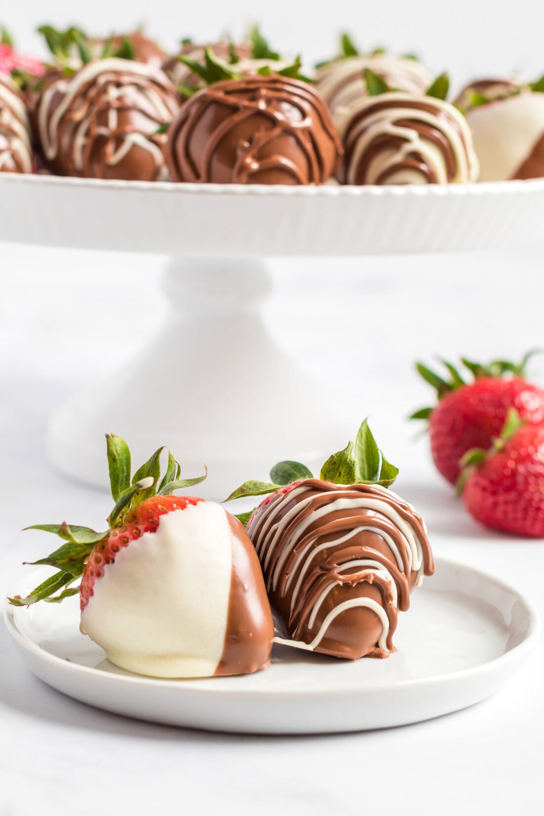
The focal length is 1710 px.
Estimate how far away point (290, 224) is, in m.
0.455
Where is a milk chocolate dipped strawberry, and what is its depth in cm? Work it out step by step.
Location: (164, 577)
Opposite edges: (64, 523), (264, 667)
Apparent size = sqrt((264 - 64)^2 + (667 - 523)^2) = 246 px
Real size ≈ 5.0 cm
Depth = focal length * real size / apparent size = 1710 * 5.0 / 246 = 34.8 cm
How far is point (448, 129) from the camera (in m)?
0.501
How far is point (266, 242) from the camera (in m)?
0.460
